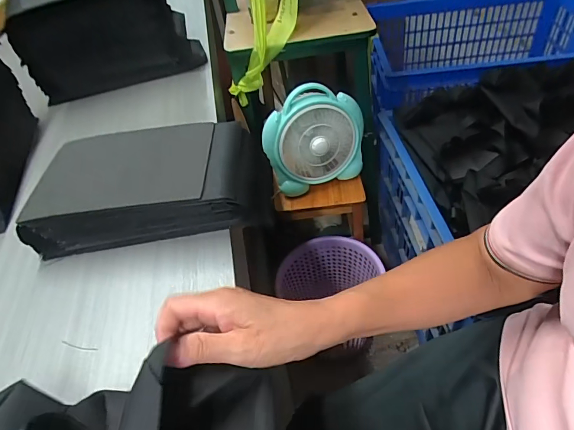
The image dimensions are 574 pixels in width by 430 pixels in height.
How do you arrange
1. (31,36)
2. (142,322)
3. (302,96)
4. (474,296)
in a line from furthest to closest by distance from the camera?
1. (302,96)
2. (31,36)
3. (142,322)
4. (474,296)

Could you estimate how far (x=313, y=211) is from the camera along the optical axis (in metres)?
0.94

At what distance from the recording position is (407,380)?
18.87 inches

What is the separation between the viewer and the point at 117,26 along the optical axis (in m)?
0.66

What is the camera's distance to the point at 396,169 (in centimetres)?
101.1

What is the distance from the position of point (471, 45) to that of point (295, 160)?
125.8cm

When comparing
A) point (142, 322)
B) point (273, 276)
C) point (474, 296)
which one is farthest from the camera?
point (273, 276)

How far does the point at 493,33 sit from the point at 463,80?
0.66 m

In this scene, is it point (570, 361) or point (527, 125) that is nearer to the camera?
point (570, 361)

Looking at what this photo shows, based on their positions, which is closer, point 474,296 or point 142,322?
point 474,296

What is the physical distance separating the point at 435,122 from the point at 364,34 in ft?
0.84

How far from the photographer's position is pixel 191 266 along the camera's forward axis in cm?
47.0

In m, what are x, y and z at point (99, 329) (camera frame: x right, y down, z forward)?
(-0.199, 0.122, 0.427)

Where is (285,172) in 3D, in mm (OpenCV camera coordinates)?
(-1, -101, 911)

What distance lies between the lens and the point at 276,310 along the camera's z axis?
30.5 cm

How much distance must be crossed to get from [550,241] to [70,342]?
47.0 centimetres

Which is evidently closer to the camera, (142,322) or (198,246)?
(142,322)

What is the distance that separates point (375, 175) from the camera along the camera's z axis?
130.3 cm

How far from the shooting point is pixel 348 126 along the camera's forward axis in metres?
0.90

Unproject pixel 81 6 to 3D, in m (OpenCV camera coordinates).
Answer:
(-0.314, -0.319, 0.614)

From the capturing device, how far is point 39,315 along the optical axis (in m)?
0.45

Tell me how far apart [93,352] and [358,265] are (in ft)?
2.44

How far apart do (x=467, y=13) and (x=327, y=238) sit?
122.6 cm
